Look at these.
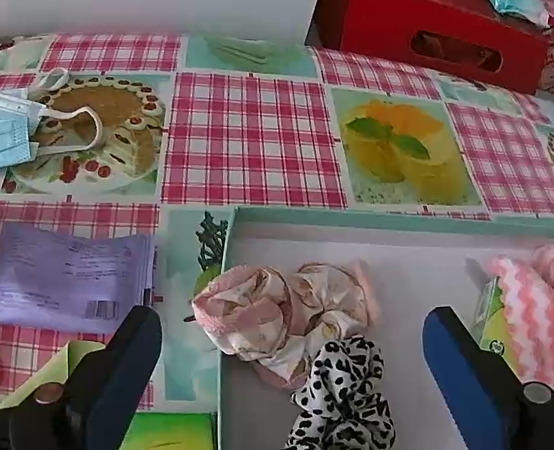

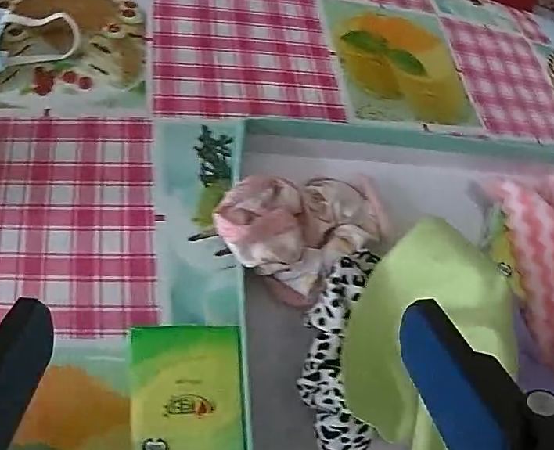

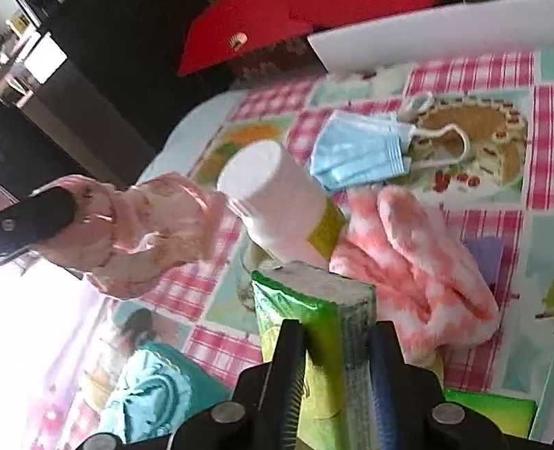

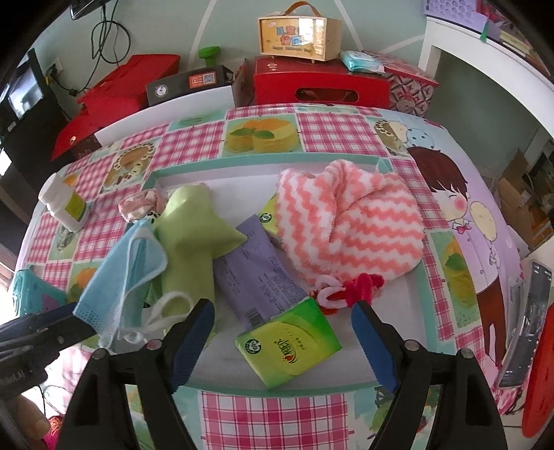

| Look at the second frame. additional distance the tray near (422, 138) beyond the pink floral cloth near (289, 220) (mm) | 67 |
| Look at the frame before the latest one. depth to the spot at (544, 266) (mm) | 214 |
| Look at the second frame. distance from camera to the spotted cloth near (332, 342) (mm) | 206 |
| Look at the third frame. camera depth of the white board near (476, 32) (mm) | 370 |
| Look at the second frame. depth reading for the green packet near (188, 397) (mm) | 187 |
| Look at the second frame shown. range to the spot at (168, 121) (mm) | 264 |
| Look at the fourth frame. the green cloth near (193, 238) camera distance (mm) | 132 |
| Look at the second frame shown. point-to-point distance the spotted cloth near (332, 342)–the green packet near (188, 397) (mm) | 65 |
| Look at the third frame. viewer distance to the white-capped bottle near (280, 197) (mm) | 250 |
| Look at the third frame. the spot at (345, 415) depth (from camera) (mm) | 108 |
